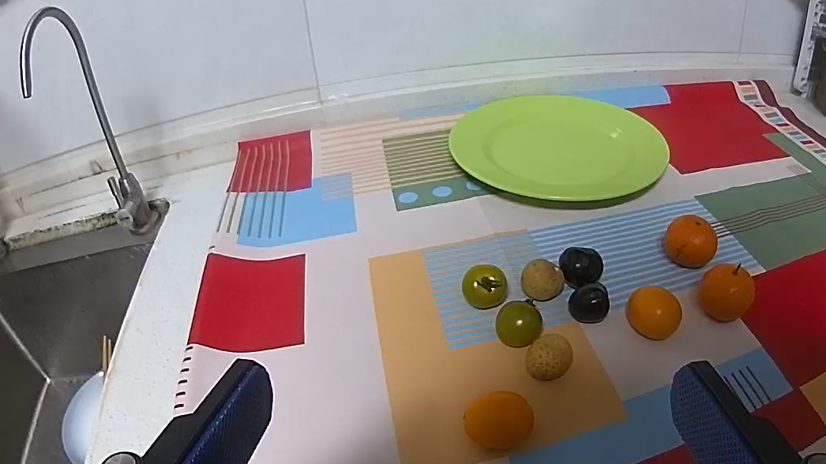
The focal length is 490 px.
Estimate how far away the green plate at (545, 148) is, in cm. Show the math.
True span ~ 21.6 cm
Edge pixels: (449, 148), (668, 148)
Apparent span = 668 - 449 = 219 px
Distance = focal length * true span / apparent span = 490 * 21.6 / 219 = 48.3 cm
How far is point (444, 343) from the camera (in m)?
0.295
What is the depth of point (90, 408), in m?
0.268
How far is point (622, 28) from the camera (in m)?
0.551
